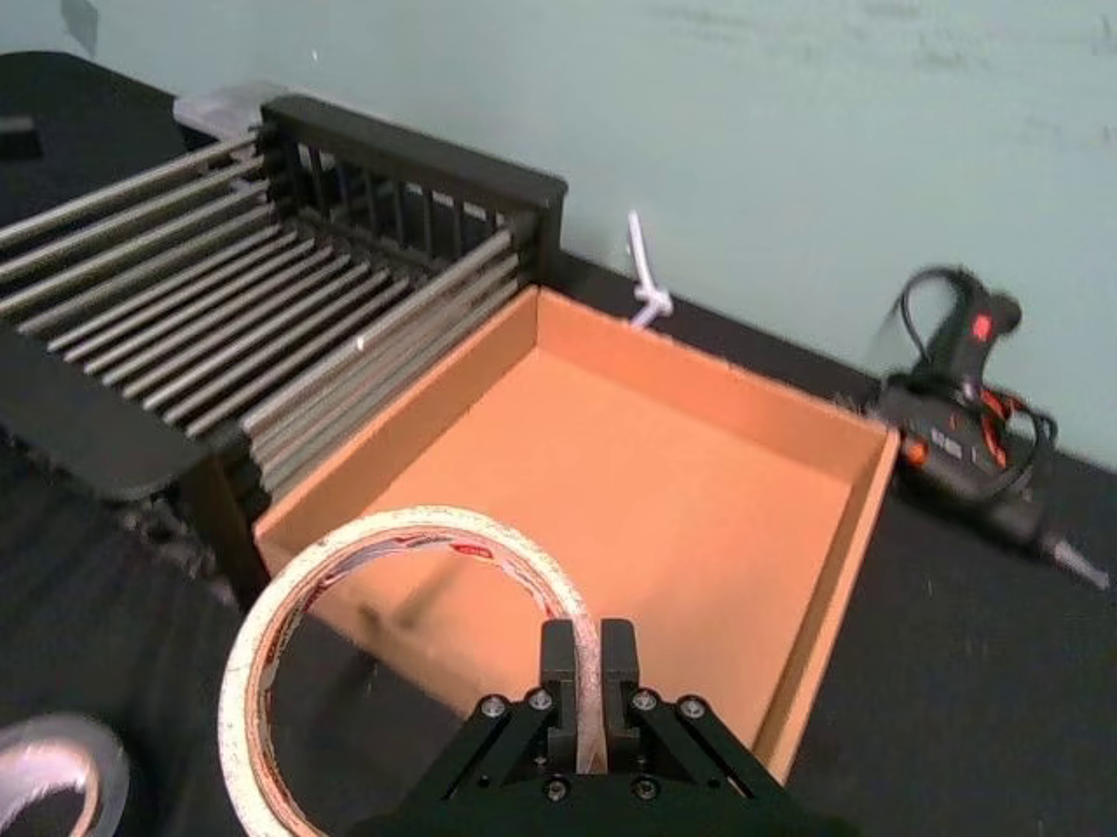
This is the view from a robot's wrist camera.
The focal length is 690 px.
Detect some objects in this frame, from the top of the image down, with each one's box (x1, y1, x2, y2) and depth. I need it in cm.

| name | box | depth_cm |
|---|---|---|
| clear plastic container | [173, 80, 290, 148] | 51.9 |
| metal dish rack | [0, 96, 565, 605] | 37.9 |
| white plastic hook | [628, 211, 674, 330] | 42.8 |
| orange cardboard box | [257, 288, 897, 779] | 32.5 |
| gray tape roll | [0, 713, 129, 837] | 21.3 |

